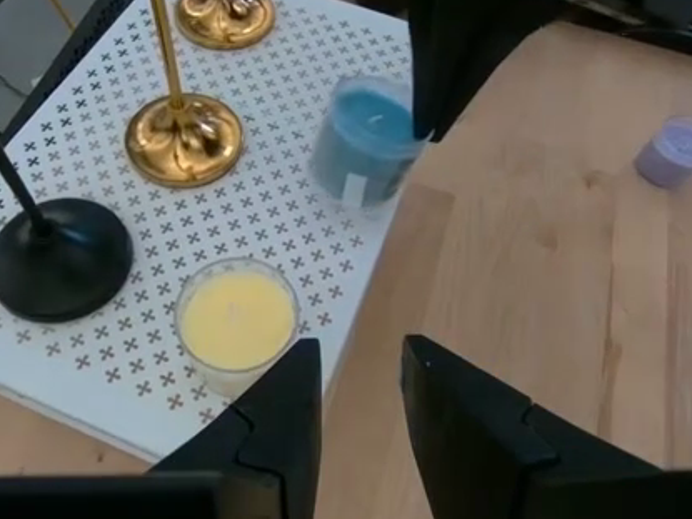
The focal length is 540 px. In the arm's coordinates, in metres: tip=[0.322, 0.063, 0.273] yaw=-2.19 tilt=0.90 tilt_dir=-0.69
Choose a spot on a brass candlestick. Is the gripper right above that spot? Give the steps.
Brass candlestick: pixel (225, 10)
Where the gripper would land: (286, 514)
Error right in the picture ≈ -0.052 m
Error up in the picture ≈ 0.280 m
Picture right, in the arm's axes = (cos(yaw), sin(yaw)) = (cos(-2.19), sin(-2.19)) = (-0.580, -0.814)
Picture up, in the arm's axes = (-sin(yaw), cos(yaw)) = (0.814, -0.580)
Move = error right × picture right + error up × picture up = -0.052 × (-0.580, -0.814) + 0.280 × (0.814, -0.580) = (0.258, -0.120) m
New position = tip + move = (0.322, 0.063) + (0.258, -0.120) = (0.580, -0.057) m
Length of the move = √(0.258² + (-0.120)²) = 0.285 m
Lined up (within 0.02 m)? 0.285 ≥ 0.02, so no
